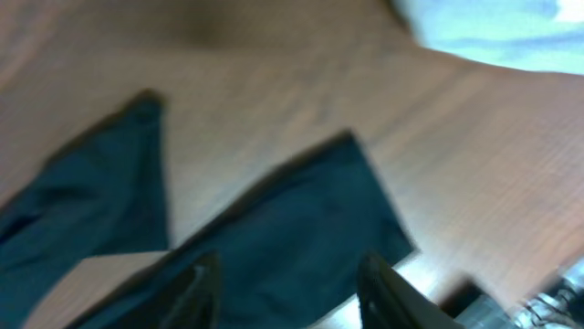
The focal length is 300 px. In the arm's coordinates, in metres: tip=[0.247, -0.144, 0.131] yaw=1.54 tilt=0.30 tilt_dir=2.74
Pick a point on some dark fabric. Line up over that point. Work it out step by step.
Dark fabric: pixel (88, 211)
Spot straight below the gripper: (270, 180)
Error right in the image ≈ -0.140 m
Error up in the image ≈ -0.022 m
Image right, in the arm's axes = (cos(yaw), sin(yaw)) = (cos(1.54), sin(1.54)) = (0.031, 1.000)
Image up, in the arm's axes = (-sin(yaw), cos(yaw)) = (-1.000, 0.031)
Move = error right × image right + error up × image up = -0.140 × (0.031, 1.000) + (-0.022) × (-1.000, 0.031) = (0.018, -0.141) m
Goal = tip + move = (0.247, -0.144) + (0.018, -0.141) = (0.265, -0.285) m
Length of the move = √(0.018² + (-0.141)²) = 0.142 m
Lined up before moving (within 0.02 m)? 0.142 ≥ 0.02, so no
